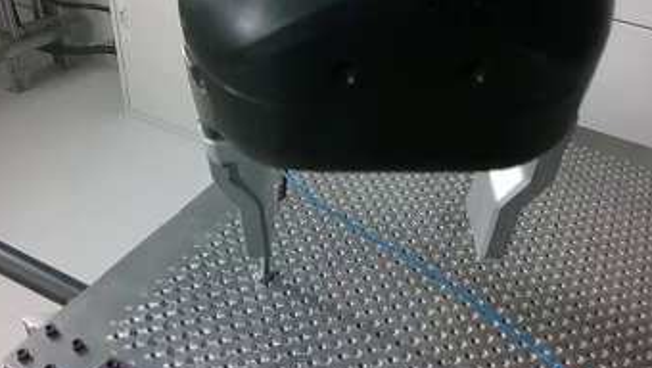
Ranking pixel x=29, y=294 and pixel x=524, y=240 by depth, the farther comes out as pixel x=29, y=294.
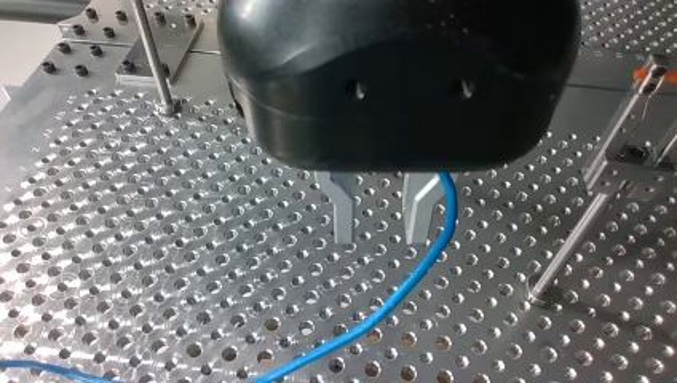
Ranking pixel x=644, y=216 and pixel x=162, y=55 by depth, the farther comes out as pixel x=162, y=55.
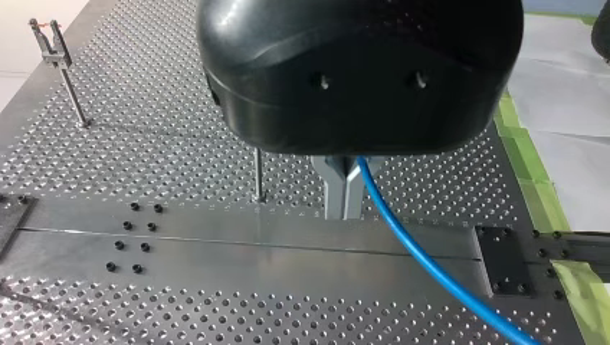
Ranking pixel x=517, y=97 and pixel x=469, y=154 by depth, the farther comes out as pixel x=517, y=97.
